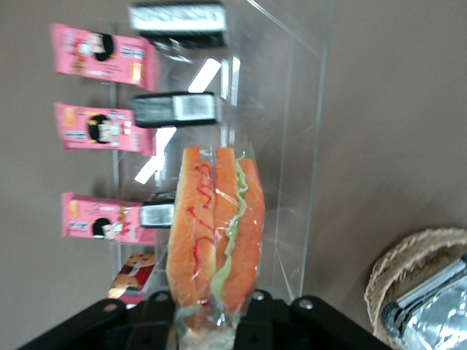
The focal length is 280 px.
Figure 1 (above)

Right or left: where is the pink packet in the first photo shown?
left

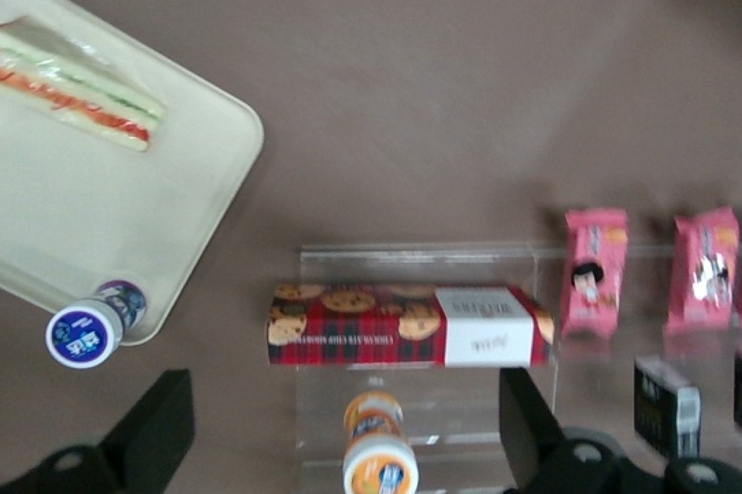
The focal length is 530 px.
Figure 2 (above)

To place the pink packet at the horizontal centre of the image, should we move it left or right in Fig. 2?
left

